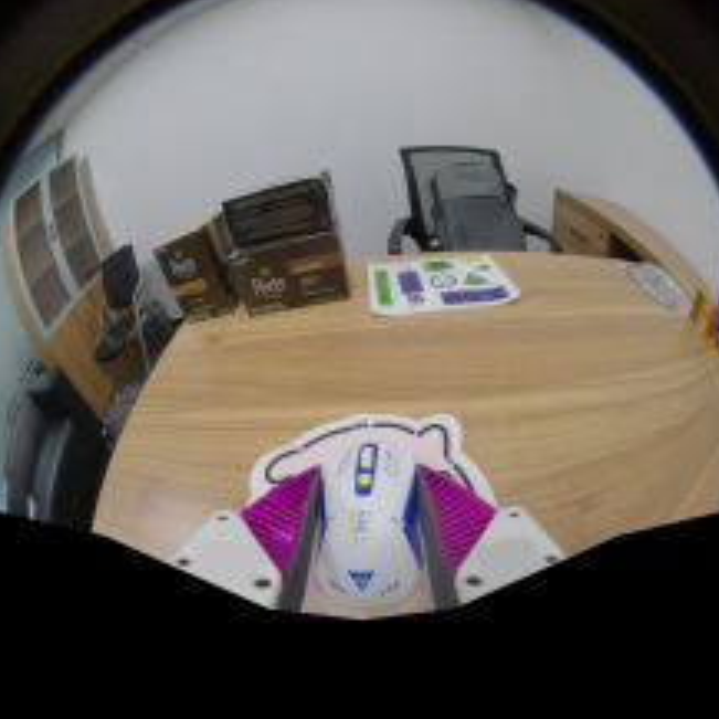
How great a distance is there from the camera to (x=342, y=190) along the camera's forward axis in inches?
51.87

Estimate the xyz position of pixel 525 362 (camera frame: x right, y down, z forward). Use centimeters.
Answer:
(17.0, 0.4, 26.3)

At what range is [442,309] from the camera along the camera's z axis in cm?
34.6

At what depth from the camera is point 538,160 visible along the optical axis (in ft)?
3.446

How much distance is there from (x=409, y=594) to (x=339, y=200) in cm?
157.2

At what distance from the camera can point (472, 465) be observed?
0.650ft

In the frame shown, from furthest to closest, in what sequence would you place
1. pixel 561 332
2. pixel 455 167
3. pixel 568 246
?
pixel 568 246 → pixel 455 167 → pixel 561 332

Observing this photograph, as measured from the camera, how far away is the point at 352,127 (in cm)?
107.0

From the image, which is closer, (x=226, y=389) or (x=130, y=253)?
(x=226, y=389)

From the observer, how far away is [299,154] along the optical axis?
1.172m

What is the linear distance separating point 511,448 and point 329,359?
0.670ft

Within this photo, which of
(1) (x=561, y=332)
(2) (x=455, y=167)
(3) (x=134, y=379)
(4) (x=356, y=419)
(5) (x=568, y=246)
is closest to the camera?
(4) (x=356, y=419)

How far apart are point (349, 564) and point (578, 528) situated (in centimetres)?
17.1

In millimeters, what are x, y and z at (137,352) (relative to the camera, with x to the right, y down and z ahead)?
(-1703, -47, 1732)

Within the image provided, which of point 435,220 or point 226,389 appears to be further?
point 435,220

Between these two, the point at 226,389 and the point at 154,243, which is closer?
the point at 226,389

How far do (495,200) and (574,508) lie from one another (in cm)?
102.9

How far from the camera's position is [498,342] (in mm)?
290

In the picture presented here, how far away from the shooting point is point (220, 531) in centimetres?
8.2

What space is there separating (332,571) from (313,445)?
12.0cm

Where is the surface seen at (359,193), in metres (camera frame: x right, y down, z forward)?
(-0.001, -0.856, 1.328)

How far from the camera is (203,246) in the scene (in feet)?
1.128

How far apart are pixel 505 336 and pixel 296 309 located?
275 mm
